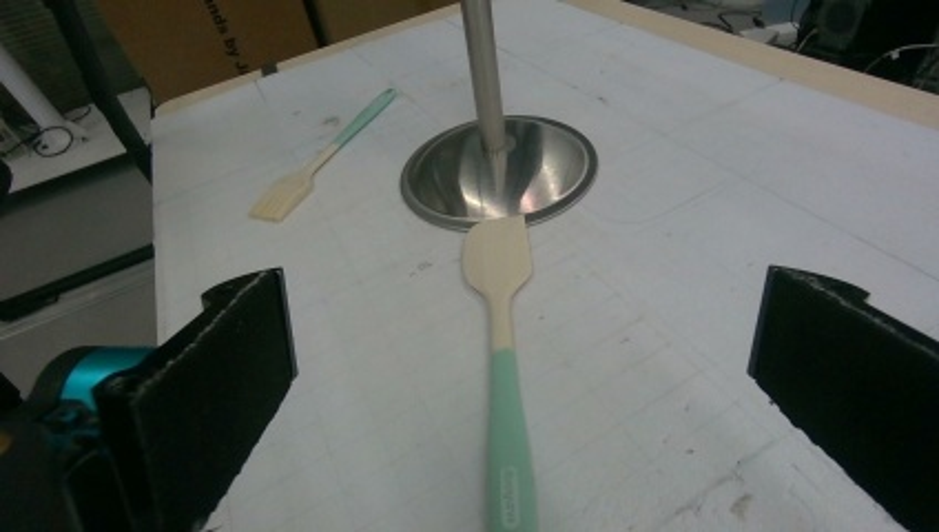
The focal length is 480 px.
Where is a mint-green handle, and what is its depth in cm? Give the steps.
Position in the image: (510, 475)
Edges: (490, 440), (528, 440)
Span in pixels = 528 − 490 = 38 px
True span ≈ 1.6 cm
Depth = focal length × true span / span in pixels = 480 × 1.6 / 38 = 20.2 cm
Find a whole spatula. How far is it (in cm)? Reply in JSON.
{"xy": [497, 253], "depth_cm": 29.2}
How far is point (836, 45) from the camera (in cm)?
129.0
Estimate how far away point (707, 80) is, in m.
0.408
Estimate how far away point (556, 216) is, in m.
0.312
